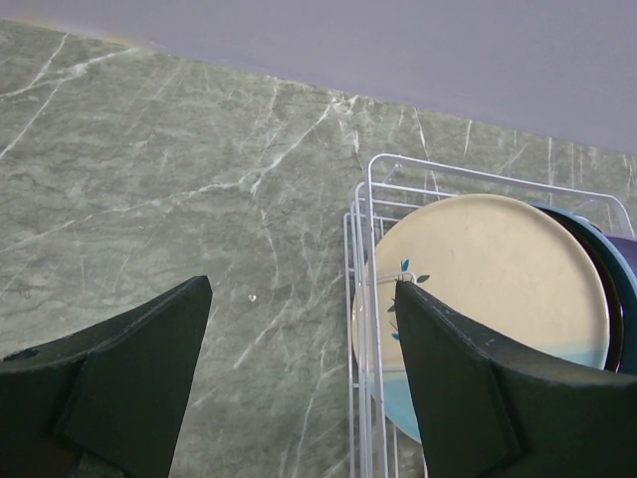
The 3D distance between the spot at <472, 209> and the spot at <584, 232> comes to 83 millimeters.
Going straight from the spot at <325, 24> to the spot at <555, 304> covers 348 millimeters.
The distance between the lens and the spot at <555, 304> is 273 millimeters.
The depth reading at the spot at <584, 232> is 288 millimeters.
